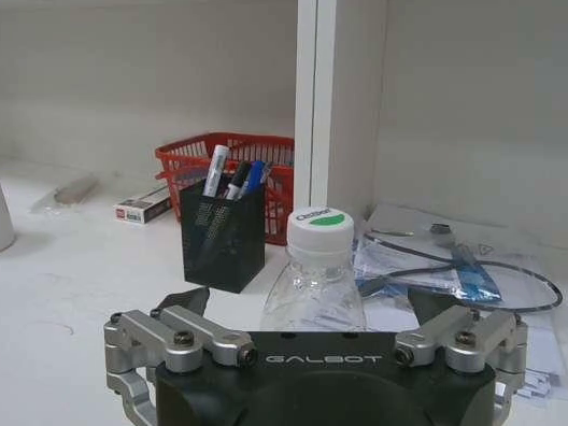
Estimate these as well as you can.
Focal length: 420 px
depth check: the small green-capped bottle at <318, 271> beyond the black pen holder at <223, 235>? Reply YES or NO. NO
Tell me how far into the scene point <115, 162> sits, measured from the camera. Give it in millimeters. 881
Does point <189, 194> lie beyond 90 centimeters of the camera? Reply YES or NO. NO
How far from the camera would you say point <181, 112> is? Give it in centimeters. 77.2
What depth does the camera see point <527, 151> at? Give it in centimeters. 56.8
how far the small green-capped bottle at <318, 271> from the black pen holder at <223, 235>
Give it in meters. 0.262
